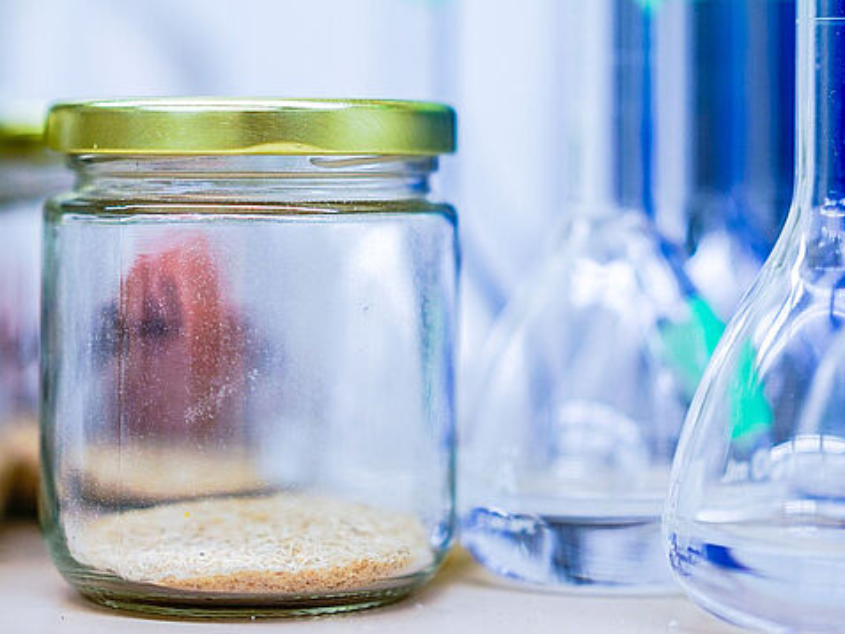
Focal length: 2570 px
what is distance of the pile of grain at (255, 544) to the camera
approx. 44.3 cm
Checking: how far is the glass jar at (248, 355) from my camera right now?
approx. 44.8 cm
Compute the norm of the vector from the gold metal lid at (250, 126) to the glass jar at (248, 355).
approx. 4.0 cm
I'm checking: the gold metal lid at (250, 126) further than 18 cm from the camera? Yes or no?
yes
